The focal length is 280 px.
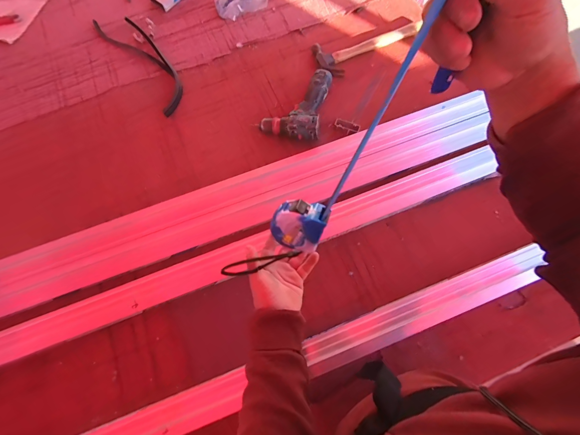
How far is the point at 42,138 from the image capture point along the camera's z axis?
2.646 ft

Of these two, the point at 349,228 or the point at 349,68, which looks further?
the point at 349,68

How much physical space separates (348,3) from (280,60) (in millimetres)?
316

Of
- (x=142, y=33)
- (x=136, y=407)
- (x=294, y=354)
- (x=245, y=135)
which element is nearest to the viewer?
(x=294, y=354)

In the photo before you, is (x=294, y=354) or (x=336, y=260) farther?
(x=336, y=260)

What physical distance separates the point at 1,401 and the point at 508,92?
106.8 centimetres

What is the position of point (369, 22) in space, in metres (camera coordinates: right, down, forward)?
(0.247, -0.608, 0.885)

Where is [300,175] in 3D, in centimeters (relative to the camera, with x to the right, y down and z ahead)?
(2.6, -10.7, 72.8)

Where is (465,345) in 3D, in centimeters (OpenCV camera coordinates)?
(37.6, 27.3, 60.6)

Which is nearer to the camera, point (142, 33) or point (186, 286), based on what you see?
point (186, 286)

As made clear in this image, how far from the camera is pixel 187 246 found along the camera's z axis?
2.227 ft

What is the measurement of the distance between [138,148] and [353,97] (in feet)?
2.02

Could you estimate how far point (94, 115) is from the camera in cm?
80.7

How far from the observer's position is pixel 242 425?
35.2 centimetres

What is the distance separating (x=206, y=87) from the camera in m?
0.82

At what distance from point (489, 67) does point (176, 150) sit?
698 mm

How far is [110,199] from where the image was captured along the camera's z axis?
0.74 meters

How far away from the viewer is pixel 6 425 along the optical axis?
614mm

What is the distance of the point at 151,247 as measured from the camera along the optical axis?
682 millimetres

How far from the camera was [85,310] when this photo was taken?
639mm

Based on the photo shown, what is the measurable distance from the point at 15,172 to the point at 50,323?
0.47 meters

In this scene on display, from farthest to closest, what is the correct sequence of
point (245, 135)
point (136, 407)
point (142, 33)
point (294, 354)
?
point (142, 33), point (245, 135), point (136, 407), point (294, 354)

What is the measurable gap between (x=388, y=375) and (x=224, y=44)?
36.95 inches
